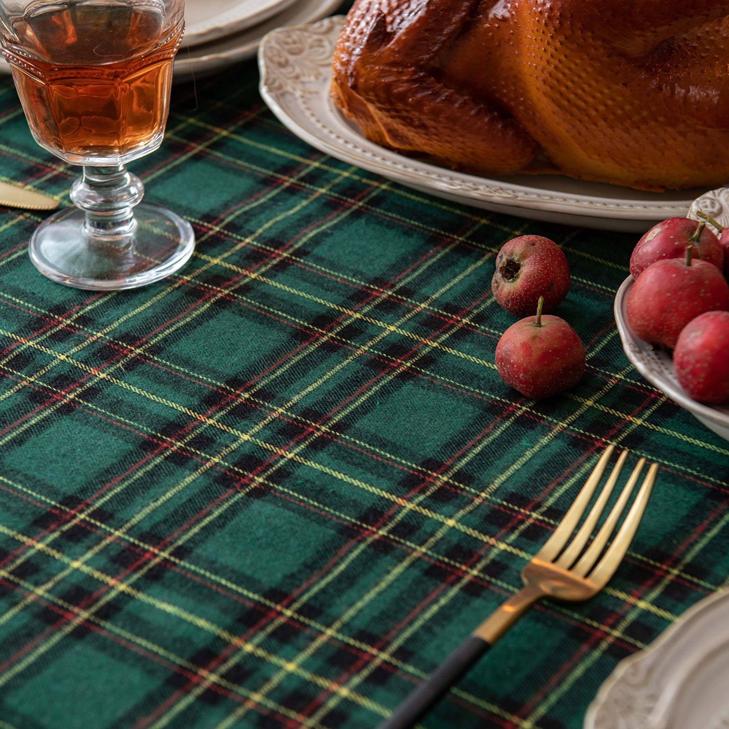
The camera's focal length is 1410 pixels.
Please work out how wide the small red apple at [540, 356] is. [millimetres]
35
Along whichever side is longest, how long is the glass foot base at [113, 254], in millimetres?
74
I'd like the distance from the camera to the small red apple at [540, 356]. [millimetres]
556
Am I right that the glass stem at [109, 203] is wider than 20 mm?
yes
how long the fork tine at [624, 533] in real life
[millimetres]
48
